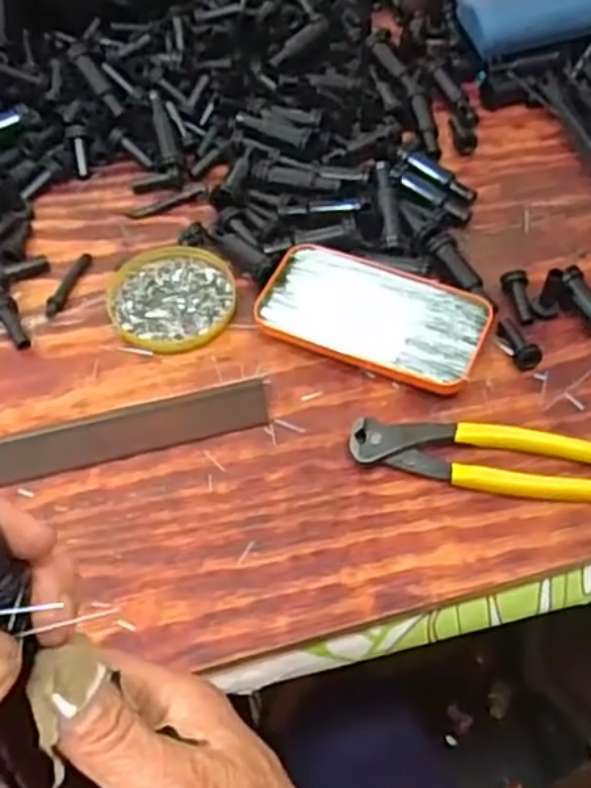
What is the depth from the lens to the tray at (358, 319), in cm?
53.3
